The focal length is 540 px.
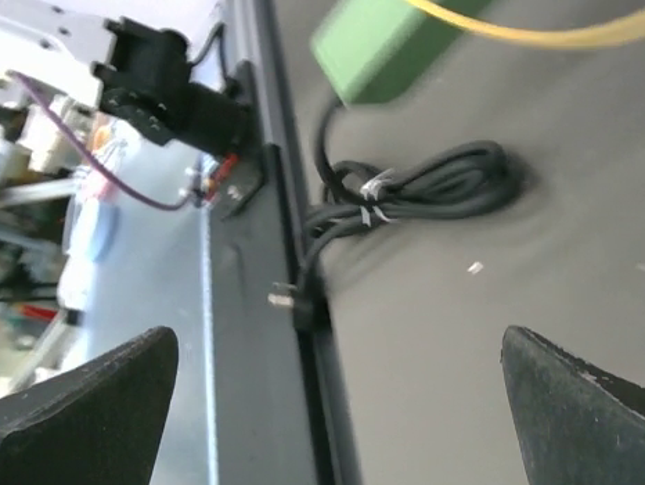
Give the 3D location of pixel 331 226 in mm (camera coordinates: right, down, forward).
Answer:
(7, -11, 390)

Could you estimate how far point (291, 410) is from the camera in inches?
15.13

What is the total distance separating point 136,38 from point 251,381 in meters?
0.32

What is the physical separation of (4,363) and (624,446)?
14.704 feet

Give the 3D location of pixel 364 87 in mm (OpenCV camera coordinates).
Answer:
(17, -61, 217)

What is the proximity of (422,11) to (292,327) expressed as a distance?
27.3cm

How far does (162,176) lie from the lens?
765 mm

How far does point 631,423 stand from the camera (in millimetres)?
85

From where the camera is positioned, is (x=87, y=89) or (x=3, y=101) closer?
(x=87, y=89)

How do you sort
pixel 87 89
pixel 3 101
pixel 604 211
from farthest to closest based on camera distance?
1. pixel 3 101
2. pixel 87 89
3. pixel 604 211

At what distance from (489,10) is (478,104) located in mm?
139

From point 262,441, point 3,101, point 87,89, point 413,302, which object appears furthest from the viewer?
point 3,101

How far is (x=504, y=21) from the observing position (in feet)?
1.10

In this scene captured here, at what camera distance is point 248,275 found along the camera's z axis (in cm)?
49.0

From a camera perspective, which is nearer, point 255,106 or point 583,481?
point 583,481

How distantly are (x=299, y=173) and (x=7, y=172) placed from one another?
2734mm

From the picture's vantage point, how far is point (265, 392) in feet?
1.36

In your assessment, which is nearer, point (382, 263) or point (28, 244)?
point (382, 263)

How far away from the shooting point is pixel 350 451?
332 mm

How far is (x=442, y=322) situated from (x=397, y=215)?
0.244 ft

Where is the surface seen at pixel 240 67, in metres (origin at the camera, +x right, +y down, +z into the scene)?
(-0.094, -0.201, 0.638)

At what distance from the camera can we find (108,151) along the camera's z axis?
104.1 cm

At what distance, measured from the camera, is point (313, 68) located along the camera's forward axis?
51.7 cm
